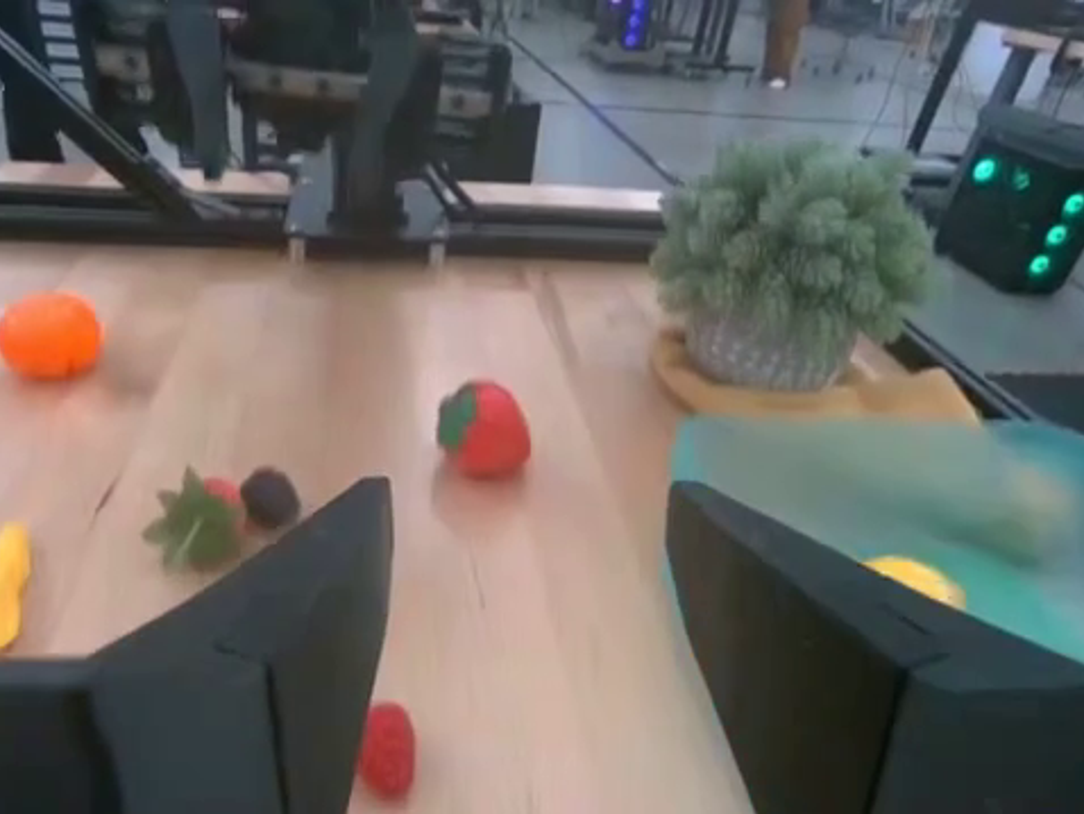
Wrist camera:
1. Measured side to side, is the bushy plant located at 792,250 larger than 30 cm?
no
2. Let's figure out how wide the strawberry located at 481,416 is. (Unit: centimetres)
4.3 cm
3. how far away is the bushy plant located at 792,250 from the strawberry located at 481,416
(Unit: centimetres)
17.7 cm
